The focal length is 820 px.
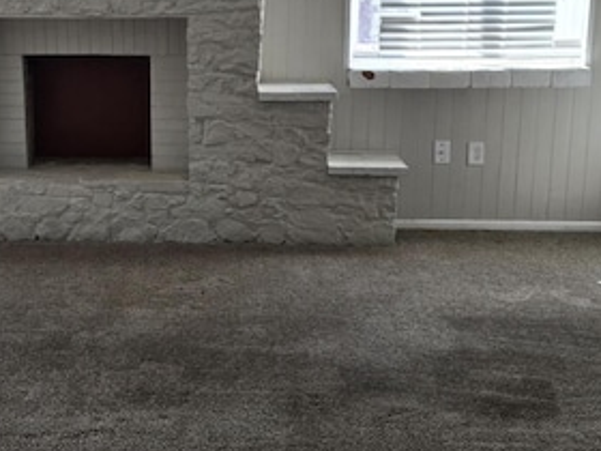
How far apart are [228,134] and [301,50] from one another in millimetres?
630

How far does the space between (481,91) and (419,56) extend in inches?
14.2

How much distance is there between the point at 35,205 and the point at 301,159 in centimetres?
138

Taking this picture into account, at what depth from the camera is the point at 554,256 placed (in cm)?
423

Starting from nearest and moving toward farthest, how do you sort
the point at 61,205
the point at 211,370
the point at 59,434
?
the point at 59,434, the point at 211,370, the point at 61,205

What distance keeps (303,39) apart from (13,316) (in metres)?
2.10

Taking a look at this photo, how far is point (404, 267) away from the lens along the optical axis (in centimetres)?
399

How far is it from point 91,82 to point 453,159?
2.01m

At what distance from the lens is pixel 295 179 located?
416cm

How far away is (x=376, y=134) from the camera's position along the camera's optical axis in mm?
4459

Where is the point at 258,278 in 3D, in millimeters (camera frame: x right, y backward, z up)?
(-198, -3751, -233)

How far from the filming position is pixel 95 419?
2481 mm

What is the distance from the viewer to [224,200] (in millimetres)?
4162

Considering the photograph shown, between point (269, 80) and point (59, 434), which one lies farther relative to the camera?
point (269, 80)

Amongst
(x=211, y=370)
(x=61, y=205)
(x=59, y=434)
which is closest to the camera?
(x=59, y=434)

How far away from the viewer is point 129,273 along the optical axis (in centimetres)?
371

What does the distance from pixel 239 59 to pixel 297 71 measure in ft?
1.38

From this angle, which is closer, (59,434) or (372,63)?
(59,434)

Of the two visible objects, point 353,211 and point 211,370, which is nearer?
point 211,370

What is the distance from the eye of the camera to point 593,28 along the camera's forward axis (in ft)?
14.5

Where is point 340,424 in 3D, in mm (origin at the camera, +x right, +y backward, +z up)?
(104, -2583, -587)

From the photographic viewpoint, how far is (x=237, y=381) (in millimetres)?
2793

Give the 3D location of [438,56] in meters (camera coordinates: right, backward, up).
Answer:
(0.71, -4.42, 0.89)
